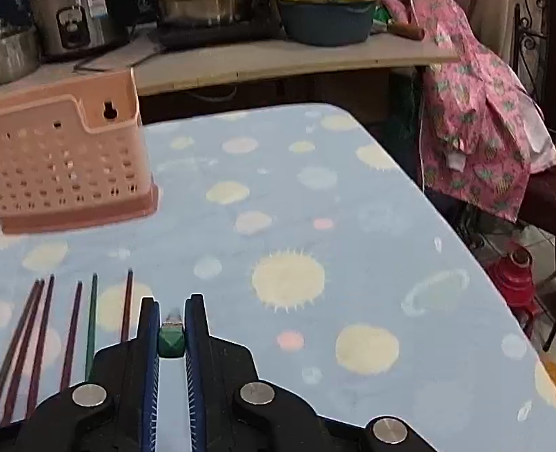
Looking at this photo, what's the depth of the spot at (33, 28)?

83.1 centimeters

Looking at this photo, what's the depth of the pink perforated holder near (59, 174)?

38.7 centimeters

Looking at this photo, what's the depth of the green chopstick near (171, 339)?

10.4 centimeters

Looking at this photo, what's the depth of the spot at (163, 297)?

34.2 centimeters

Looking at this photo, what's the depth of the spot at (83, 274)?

36.3 centimeters

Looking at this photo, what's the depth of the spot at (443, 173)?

102.3 centimeters

